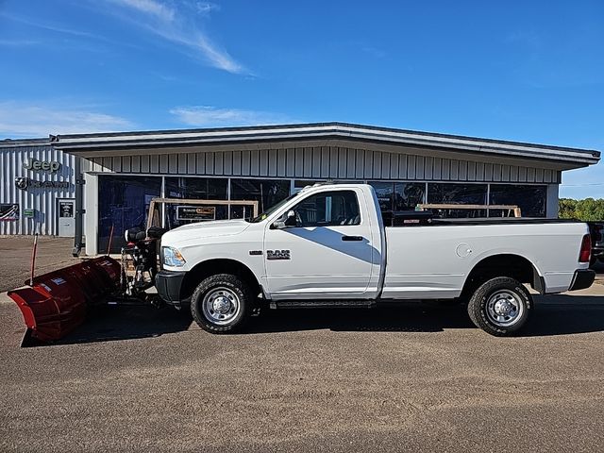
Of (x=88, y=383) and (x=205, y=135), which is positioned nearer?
(x=88, y=383)

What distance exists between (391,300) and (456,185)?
377 inches

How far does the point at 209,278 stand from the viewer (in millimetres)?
6633

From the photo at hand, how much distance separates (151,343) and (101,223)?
30.0ft

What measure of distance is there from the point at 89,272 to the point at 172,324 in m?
1.68

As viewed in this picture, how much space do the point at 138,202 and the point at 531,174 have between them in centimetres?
1181

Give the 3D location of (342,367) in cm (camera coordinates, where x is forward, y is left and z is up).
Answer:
(533, -42, -148)

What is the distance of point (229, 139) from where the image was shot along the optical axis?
527 inches

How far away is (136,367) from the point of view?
5.27 m

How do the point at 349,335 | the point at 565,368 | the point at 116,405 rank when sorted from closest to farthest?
the point at 116,405 < the point at 565,368 < the point at 349,335

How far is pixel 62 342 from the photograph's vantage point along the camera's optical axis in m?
6.22

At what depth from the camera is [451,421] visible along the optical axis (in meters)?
4.04

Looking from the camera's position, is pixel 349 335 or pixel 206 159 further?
pixel 206 159

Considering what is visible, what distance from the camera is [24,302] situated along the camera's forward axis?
604 centimetres

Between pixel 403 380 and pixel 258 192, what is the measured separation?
33.9 ft

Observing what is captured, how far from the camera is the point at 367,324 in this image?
7258 mm

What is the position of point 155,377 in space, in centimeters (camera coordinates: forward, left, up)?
(500, 144, -148)

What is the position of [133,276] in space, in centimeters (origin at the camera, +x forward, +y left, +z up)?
(786, 261, -78)

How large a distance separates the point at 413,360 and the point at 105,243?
1126 cm

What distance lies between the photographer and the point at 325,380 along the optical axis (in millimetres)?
4938

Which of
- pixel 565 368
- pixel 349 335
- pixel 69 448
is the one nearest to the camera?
pixel 69 448

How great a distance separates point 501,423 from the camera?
4020 mm

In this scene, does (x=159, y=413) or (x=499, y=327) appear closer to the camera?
(x=159, y=413)
